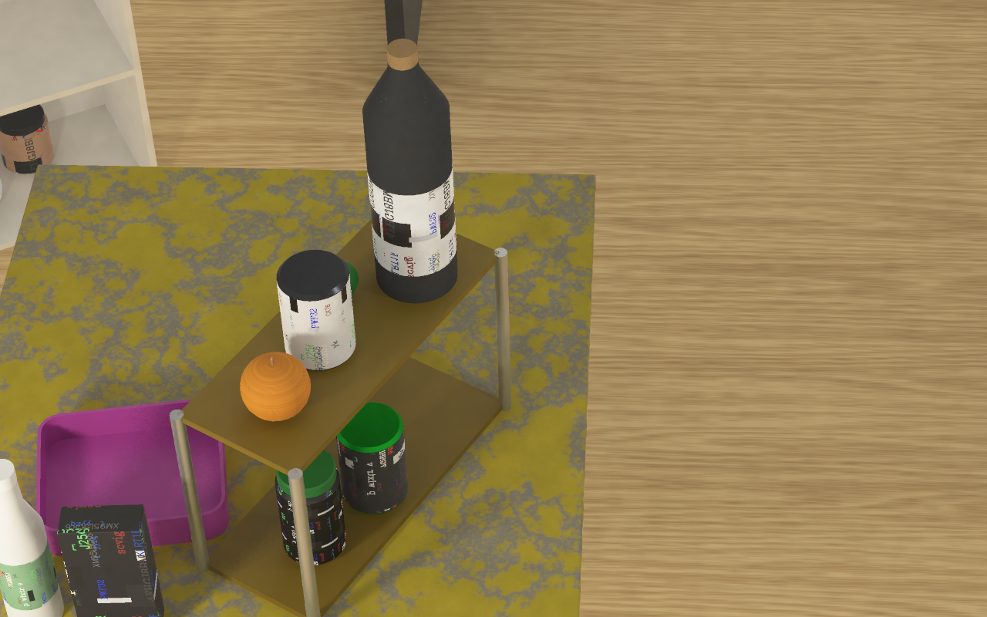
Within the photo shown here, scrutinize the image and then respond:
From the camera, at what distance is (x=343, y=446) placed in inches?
101.20

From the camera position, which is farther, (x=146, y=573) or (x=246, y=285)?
(x=246, y=285)

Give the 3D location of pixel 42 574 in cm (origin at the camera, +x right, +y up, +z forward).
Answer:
(-47.2, -27.8, 248.7)

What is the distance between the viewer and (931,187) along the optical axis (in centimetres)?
395.9

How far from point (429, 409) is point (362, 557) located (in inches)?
8.96

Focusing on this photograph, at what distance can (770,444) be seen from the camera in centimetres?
356.5

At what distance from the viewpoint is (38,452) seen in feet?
8.755

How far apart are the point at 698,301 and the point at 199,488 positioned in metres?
1.304

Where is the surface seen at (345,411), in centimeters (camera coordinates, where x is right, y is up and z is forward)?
(-15.1, -10.5, 242.4)

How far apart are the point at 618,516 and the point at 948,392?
563 millimetres

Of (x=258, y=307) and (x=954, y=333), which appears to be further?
(x=954, y=333)

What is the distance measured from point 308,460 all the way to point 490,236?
656mm

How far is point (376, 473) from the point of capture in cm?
258.4

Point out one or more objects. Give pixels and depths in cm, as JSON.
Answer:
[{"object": "can", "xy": [316, 308], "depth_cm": 239.6}, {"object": "box", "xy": [109, 561], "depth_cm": 244.4}]

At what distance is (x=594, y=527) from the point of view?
11.354 ft

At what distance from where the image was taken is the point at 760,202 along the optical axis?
12.936 ft

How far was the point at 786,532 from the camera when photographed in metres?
3.445

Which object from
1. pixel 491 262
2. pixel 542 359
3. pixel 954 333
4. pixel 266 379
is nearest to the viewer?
pixel 266 379
